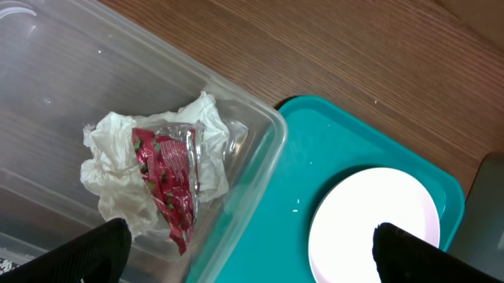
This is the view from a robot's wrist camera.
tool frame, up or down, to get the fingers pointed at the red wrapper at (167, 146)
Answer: down
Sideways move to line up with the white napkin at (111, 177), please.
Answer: 13.7 centimeters left
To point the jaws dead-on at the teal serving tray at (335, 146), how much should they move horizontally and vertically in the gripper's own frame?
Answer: 10.6 centimeters right; 7.7 centimeters down
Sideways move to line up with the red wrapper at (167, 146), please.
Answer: 7.9 centimeters left
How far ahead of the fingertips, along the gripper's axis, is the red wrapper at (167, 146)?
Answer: approximately 14.0 centimeters
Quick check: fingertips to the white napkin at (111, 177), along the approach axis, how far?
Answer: approximately 13.5 centimeters
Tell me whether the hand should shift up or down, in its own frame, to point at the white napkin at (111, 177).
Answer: down
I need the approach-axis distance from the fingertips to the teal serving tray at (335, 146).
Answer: approximately 22.3 centimeters
